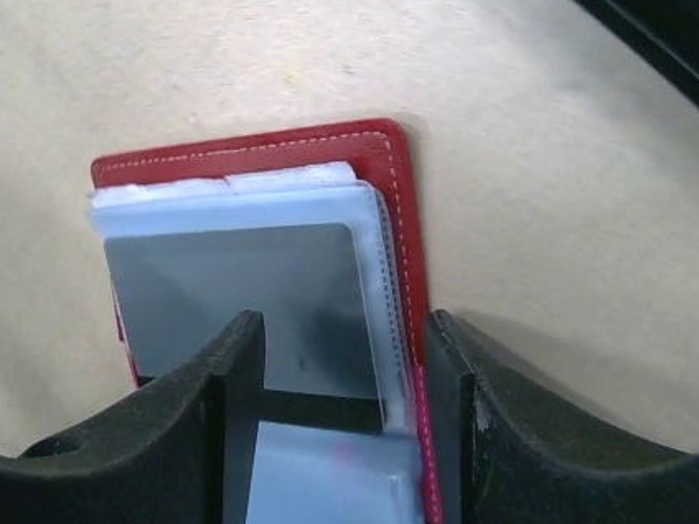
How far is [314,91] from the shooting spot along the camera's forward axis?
0.16m

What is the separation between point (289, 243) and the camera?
161 mm

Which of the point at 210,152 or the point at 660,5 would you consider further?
the point at 210,152

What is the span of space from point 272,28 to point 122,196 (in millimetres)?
70

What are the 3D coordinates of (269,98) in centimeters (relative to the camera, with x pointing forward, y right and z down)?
(16.2, -2.0, -4.1)

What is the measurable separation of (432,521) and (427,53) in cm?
11.1

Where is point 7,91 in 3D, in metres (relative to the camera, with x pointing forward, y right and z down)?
(0.216, -0.116, -0.058)

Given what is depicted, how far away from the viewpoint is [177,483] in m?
0.07

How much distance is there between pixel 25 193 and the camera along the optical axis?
0.22 m

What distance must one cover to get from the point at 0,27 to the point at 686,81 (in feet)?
0.69

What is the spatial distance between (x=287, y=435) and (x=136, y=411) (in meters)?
0.09

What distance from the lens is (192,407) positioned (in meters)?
0.09

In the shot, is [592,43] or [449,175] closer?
[592,43]

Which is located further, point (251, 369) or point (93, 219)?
point (93, 219)

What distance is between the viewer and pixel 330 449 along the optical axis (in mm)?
166

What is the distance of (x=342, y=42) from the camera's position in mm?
149

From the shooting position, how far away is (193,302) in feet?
0.60

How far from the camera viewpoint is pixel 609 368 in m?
0.13

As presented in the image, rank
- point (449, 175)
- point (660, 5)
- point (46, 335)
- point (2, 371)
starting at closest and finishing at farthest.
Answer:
point (660, 5)
point (449, 175)
point (46, 335)
point (2, 371)

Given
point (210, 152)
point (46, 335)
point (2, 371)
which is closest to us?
point (210, 152)

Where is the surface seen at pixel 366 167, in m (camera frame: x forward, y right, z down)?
(0.149, 0.004, -0.022)

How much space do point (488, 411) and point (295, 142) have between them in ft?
0.30
